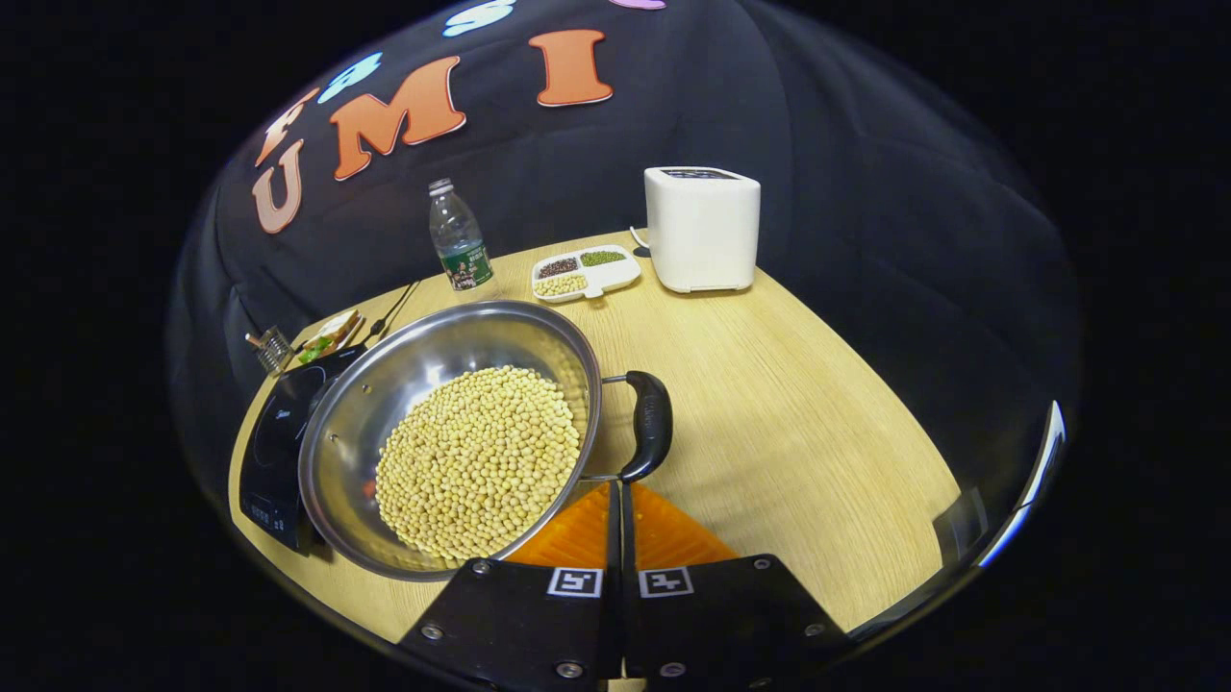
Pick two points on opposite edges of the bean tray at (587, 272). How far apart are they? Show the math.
Physical size ~ 16.0 cm
Edges: (531, 286), (638, 262)
Apparent size = sqrt((638 - 531)**2 + (286 - 262)**2) = 110 px
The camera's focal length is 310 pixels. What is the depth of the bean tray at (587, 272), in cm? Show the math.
Depth = focal length * physical size / apparent size = 310 * 16.0 / 110 = 45.1 cm
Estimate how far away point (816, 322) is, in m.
0.296
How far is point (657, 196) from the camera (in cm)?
31.0
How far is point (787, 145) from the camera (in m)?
0.479
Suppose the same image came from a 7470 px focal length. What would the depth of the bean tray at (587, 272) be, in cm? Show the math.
Depth = focal length * physical size / apparent size = 7470 * 16.0 / 110 = 1086.5 cm
